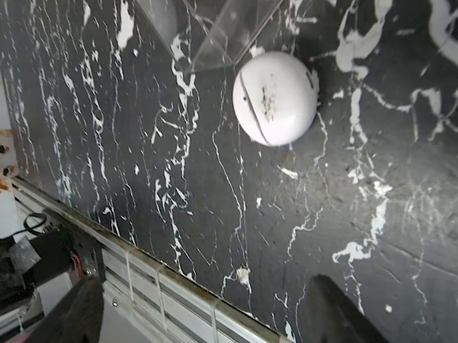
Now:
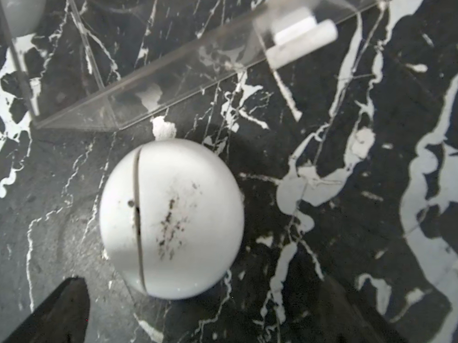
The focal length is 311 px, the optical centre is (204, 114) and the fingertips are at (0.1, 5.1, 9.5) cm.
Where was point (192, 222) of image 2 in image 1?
[276, 95]
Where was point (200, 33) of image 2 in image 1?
out of view
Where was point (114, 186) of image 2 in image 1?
[235, 94]
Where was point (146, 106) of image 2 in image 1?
[244, 44]
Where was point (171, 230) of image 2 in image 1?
[268, 104]
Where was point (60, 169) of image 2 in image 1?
[215, 101]
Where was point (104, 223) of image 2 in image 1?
[238, 116]
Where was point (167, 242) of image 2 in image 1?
[268, 111]
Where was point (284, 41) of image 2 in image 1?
out of view
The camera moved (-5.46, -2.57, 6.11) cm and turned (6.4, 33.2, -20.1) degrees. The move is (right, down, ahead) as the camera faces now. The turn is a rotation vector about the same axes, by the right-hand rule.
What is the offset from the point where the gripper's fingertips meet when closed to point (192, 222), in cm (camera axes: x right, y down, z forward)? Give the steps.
Same point in image 1: (276, 95)
Lens distortion: small
With the camera's turn undone = (276, 95) rotated by (-6.4, -33.2, 20.1) degrees = (89, 124)
Shift in x = 89 - 192 = -103 px
Pixels from centre = 89 - 204 = -115 px
Depth = (focal length * move right - pixels from centre * move ahead) / shift = (311 * (-5.46) - (-115) * 6.11) / (-103) = (-1698.06 - (-702.65)) / (-103) = -995.41 / (-103) = 9.7 cm
Right of the camera: about -0.4 cm
Down from the camera: about 3.1 cm
From the fingertips = (right, down, depth) - fingertips = (-0.4, 3.1, 9.7) - (0.1, 5.1, 9.5) = (-0.5, -2.0, 0.2) cm
Between the fingers? maybe
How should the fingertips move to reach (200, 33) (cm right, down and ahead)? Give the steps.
Same point in image 1: out of view, so can't triangulate
Estimated depth: about 12.4 cm
Right of the camera: about -0.2 cm
Down from the camera: about -3.0 cm
From the fingertips = (right, down, depth) - fingertips = (-0.2, -3.0, 12.4) - (0.1, 5.1, 9.5) = (-0.3, -8.1, 2.9) cm
Between the fingers? no
